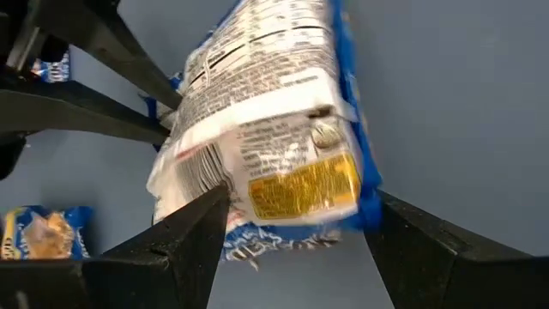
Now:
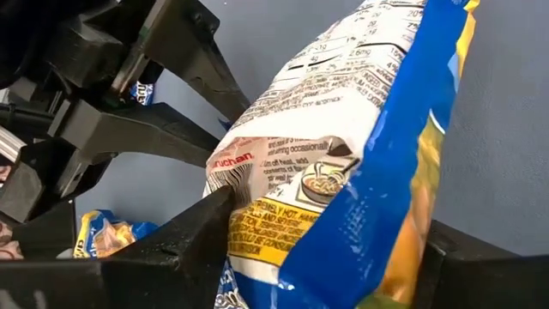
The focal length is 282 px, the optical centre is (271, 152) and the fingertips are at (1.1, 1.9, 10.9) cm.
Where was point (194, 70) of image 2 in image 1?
[97, 43]
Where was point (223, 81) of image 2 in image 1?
[131, 53]
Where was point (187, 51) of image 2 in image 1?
[86, 23]
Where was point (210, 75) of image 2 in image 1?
[115, 47]
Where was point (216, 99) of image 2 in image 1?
[125, 70]
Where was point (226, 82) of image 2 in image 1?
[134, 53]
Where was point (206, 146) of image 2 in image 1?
[124, 116]
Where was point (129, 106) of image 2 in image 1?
[30, 83]
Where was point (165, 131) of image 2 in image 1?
[78, 106]
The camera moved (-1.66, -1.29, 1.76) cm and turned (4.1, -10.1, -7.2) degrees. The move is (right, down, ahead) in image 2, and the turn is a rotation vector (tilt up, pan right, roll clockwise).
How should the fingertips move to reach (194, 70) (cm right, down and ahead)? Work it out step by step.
Match in image 1: (97, 43)
Lens distortion: small, but there's too little parallax to triangulate reliably
Depth ~ 13.4 cm
Right of the camera = (x - centre x) * depth / focal length = (194 - 271) * 13.4 / 282 = -3.7 cm
Down from the camera = (y - centre y) * depth / focal length = (70 - 152) * 13.4 / 282 = -3.9 cm
Offset = (right, down, depth) - fingertips = (-3.7, -3.9, 13.4) - (1.1, 1.9, 10.9) = (-4.8, -5.8, 2.5) cm
Would closing now pinch that exact spot? no
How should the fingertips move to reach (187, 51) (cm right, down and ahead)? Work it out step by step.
Match in image 1: (86, 23)
Lens distortion: small, but there's too little parallax to triangulate reliably
Depth ~ 12.9 cm
Right of the camera = (x - centre x) * depth / focal length = (187 - 271) * 12.9 / 282 = -3.8 cm
Down from the camera = (y - centre y) * depth / focal length = (51 - 152) * 12.9 / 282 = -4.6 cm
Offset = (right, down, depth) - fingertips = (-3.8, -4.6, 12.9) - (1.1, 1.9, 10.9) = (-4.9, -6.5, 2.0) cm
Would closing now pinch that exact spot? no
